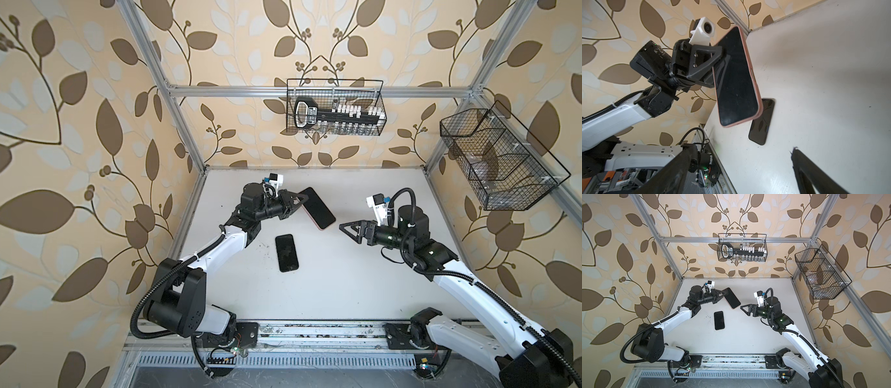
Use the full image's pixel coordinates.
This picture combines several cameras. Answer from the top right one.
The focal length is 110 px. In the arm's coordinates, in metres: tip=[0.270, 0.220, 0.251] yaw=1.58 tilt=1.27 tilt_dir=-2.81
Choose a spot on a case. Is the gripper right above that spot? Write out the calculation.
Case: at (760, 106)
Going straight down, the gripper lands at: (818, 173)
Offset right in the picture ~ 0.010 m, ignoring height (the point only appears left of the landing spot because of the viewpoint)
Offset up in the picture ~ 0.056 m
Picture right, in the arm's axes = (cos(yaw), sin(yaw)) = (cos(1.58), sin(1.58)) = (-0.009, 1.000)
Picture up, in the arm's axes = (-sin(yaw), cos(yaw)) = (-1.000, -0.009)
Move = offset right * picture right + offset up * picture up = 0.010 * (-0.009, 1.000) + 0.056 * (-1.000, -0.009) = (-0.056, 0.009) m
New position = tip + move = (0.270, 0.220) + (-0.056, 0.009) = (0.214, 0.229) m
Distance to move = sqrt((-0.056)**2 + 0.009**2) = 0.057 m
Lined up (within 0.02 m)? 0.057 >= 0.02, so no
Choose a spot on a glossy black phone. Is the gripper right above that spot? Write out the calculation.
Glossy black phone: at (764, 122)
Going straight down, the gripper lands at: (818, 173)
Offset right in the picture ~ -0.110 m
Offset up in the picture ~ 0.142 m
Picture right, in the arm's axes = (cos(yaw), sin(yaw)) = (cos(1.58), sin(1.58)) = (-0.009, 1.000)
Picture up, in the arm's axes = (-sin(yaw), cos(yaw)) = (-1.000, -0.009)
Move = offset right * picture right + offset up * picture up = -0.110 * (-0.009, 1.000) + 0.142 * (-1.000, -0.009) = (-0.141, -0.111) m
New position = tip + move = (0.270, 0.220) + (-0.141, -0.111) = (0.129, 0.109) m
Distance to move = sqrt((-0.141)**2 + (-0.111)**2) = 0.179 m
Lined up (within 0.02 m)? 0.179 >= 0.02, so no
